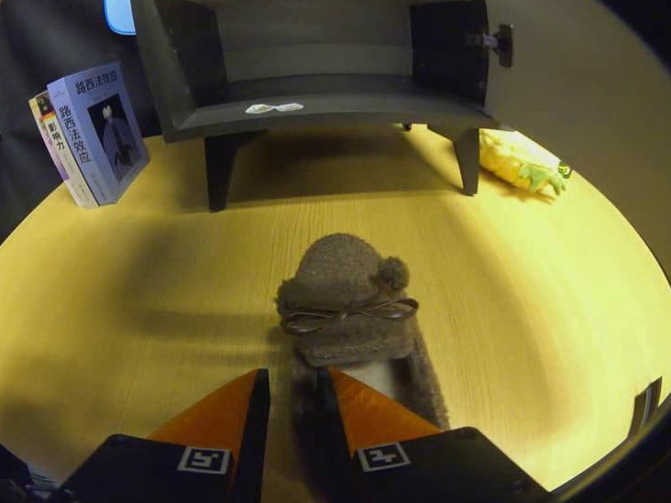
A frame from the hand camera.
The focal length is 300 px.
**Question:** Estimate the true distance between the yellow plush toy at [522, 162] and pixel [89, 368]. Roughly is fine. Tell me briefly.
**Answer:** About 21 inches.

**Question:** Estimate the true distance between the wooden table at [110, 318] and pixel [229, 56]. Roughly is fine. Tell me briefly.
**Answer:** About 20 inches.

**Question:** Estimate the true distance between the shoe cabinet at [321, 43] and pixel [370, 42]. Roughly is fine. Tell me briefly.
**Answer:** About 3 inches.

